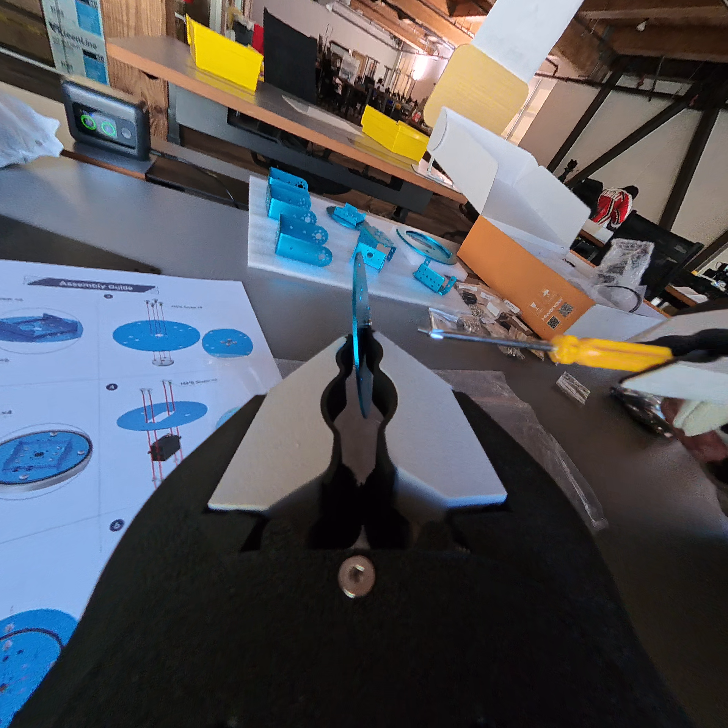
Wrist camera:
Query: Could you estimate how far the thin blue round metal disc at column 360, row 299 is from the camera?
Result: Depth: 12.6 cm.
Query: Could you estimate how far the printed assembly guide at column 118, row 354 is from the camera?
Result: Depth: 19.3 cm.
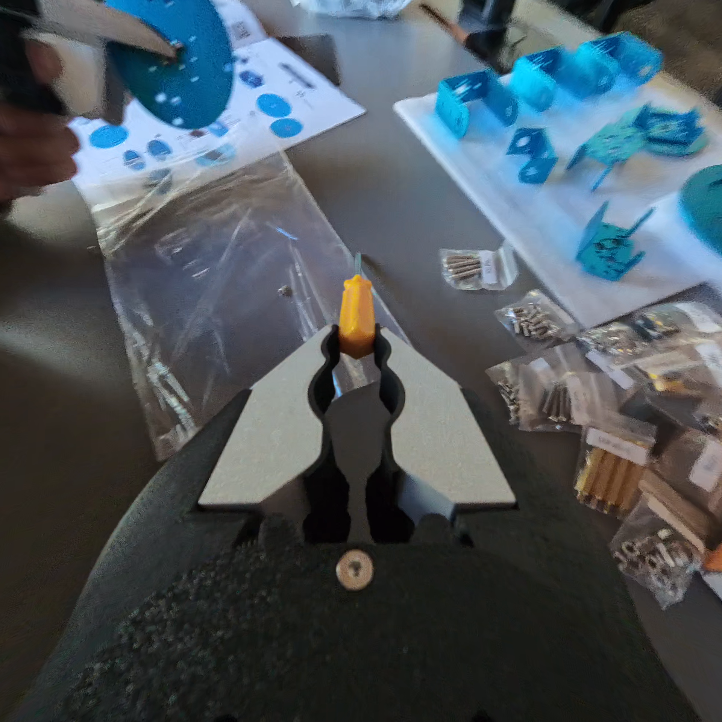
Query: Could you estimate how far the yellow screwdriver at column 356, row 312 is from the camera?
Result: Depth: 13.2 cm.
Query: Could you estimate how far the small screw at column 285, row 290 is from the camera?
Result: Depth: 23.0 cm.
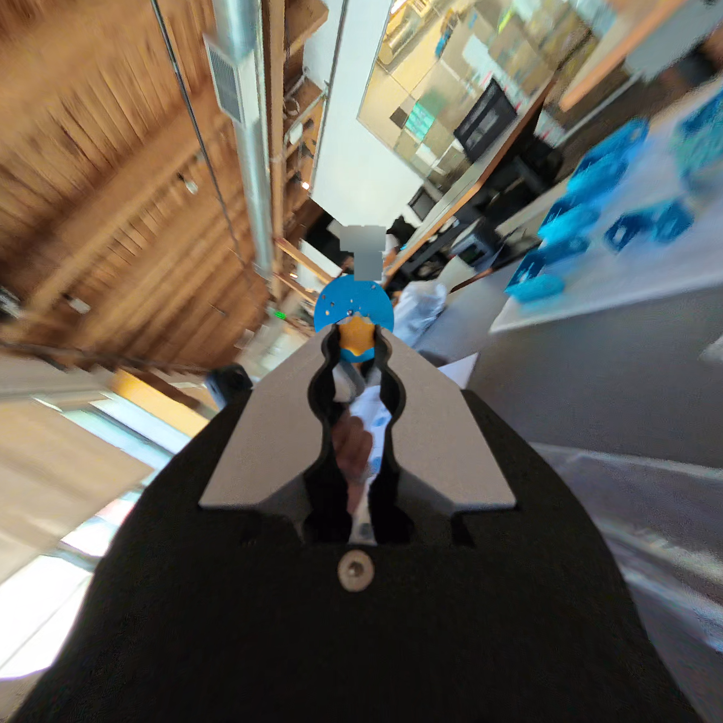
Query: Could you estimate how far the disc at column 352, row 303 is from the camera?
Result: Depth: 27.4 cm.
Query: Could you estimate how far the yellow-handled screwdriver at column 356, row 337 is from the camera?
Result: Depth: 12.9 cm.
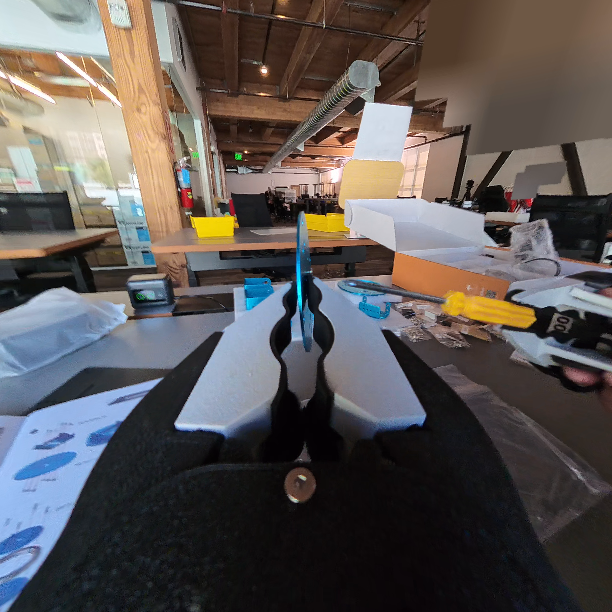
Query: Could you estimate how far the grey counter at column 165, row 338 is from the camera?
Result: Depth: 41.4 cm.
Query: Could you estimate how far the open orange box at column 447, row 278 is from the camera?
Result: Depth: 52.7 cm.
